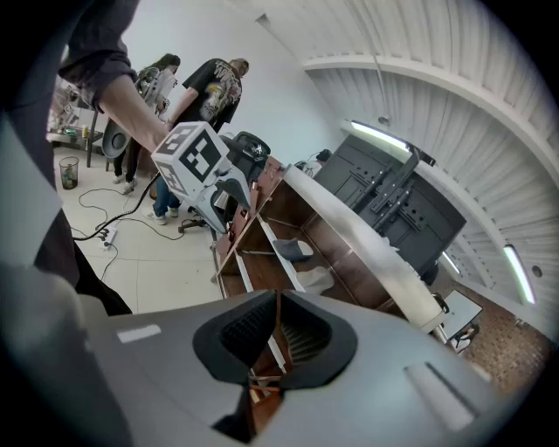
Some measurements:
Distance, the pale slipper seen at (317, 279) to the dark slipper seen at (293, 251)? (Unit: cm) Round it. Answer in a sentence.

That's roughly 15 centimetres.

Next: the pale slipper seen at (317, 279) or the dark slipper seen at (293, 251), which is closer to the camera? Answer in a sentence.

It's the pale slipper.

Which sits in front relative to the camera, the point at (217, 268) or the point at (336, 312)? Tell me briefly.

The point at (336, 312).

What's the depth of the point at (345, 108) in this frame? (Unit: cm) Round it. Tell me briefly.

211 centimetres or so.

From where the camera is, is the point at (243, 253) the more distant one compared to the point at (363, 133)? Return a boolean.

False

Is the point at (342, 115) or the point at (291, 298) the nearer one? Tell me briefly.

the point at (291, 298)

